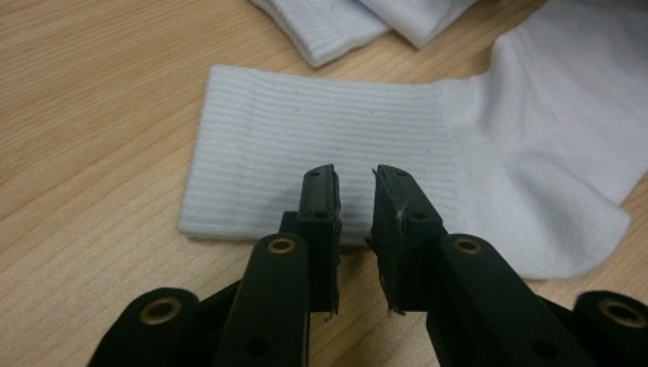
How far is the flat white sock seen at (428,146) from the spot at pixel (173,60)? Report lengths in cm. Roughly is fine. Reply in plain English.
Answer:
12 centimetres
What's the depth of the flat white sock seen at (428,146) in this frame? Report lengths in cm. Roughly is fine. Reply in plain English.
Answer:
Close to 13 centimetres.
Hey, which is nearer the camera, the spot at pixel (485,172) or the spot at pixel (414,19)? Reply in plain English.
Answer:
Looks like the spot at pixel (485,172).
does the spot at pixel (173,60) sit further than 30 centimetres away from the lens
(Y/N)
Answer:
N
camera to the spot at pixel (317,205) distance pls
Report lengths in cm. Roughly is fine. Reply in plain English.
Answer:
8 centimetres or so.
